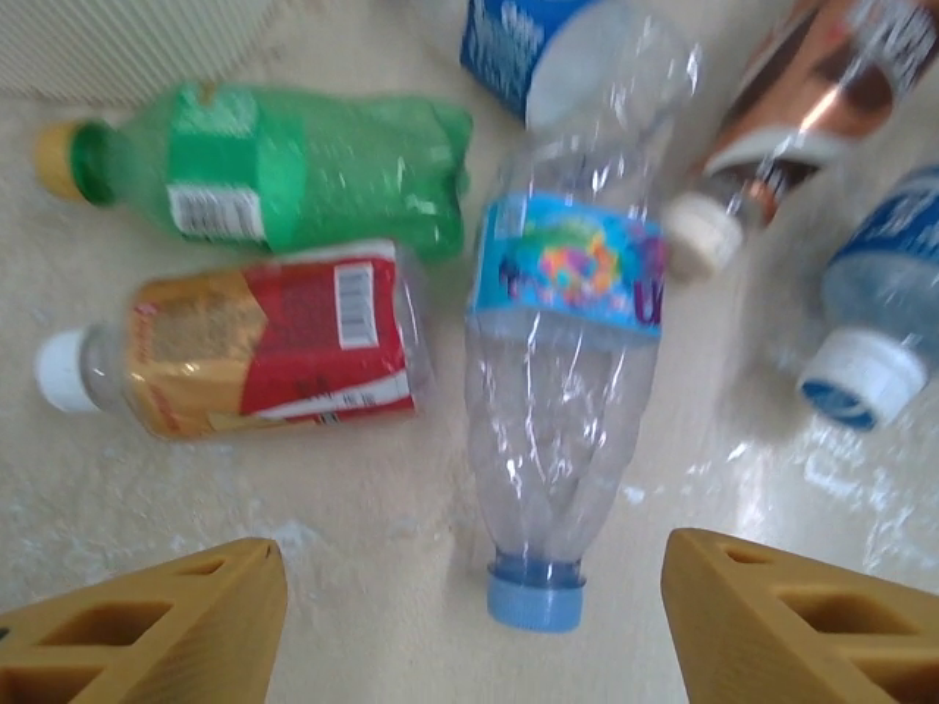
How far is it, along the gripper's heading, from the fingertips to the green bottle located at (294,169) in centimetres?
12.7 centimetres ahead.
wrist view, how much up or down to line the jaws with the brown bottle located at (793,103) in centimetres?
Move 6.2 centimetres up.
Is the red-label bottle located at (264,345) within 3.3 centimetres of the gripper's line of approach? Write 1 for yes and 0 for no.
0
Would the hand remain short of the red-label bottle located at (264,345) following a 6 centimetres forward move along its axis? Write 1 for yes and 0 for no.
1
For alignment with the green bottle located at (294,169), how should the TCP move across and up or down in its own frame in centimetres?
Approximately 5.8 centimetres left and 4.2 centimetres up.
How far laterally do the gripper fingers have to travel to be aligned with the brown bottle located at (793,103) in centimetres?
11.6 centimetres right, approximately.
